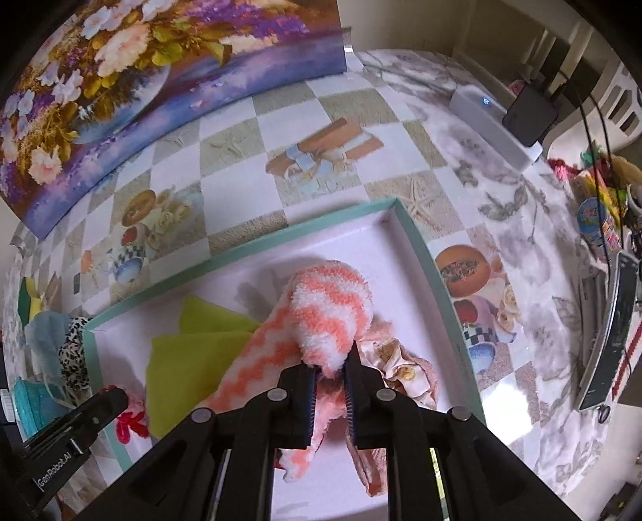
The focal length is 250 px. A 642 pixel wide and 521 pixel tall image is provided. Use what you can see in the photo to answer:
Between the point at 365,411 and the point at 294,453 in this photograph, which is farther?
the point at 294,453

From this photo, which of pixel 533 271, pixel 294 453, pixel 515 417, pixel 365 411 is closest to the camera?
pixel 365 411

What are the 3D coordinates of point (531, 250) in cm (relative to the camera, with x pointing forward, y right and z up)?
(16.5, 18.8, 2.9)

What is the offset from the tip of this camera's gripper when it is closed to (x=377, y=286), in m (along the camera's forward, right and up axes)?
(0.036, 0.034, 0.034)

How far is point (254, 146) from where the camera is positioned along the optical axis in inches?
7.79

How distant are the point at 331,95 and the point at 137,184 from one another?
23.8cm

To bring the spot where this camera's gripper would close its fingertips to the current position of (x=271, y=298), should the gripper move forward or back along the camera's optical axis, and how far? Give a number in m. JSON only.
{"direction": "forward", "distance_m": 0.038}

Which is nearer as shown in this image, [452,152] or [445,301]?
[445,301]

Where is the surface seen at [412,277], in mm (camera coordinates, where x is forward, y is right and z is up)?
(162, 60, 3)

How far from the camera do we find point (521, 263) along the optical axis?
0.164 m

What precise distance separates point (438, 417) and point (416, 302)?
0.333 feet

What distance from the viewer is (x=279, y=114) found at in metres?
0.207

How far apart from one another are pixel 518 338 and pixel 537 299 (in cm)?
4.2

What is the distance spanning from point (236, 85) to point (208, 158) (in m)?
0.106

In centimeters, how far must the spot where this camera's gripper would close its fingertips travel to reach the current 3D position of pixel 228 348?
6.2

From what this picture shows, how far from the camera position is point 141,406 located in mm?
148

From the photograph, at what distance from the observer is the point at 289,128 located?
0.656ft

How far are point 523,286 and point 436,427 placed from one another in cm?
16.9

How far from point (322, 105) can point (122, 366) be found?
32.0 cm

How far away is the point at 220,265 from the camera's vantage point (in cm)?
15.7

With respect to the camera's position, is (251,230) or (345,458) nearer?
(345,458)

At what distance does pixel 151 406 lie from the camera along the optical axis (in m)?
0.128

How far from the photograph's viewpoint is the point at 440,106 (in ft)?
0.670

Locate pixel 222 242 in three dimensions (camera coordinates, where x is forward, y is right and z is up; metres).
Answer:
(0.180, -0.081, 0.032)

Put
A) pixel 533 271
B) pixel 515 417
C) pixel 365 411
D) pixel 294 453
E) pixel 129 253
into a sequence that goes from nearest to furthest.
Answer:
pixel 365 411 < pixel 294 453 < pixel 515 417 < pixel 533 271 < pixel 129 253

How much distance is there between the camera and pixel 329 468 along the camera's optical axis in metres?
0.138

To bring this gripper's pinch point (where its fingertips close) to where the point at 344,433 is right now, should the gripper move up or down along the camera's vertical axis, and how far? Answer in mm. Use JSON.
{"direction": "down", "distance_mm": 65}
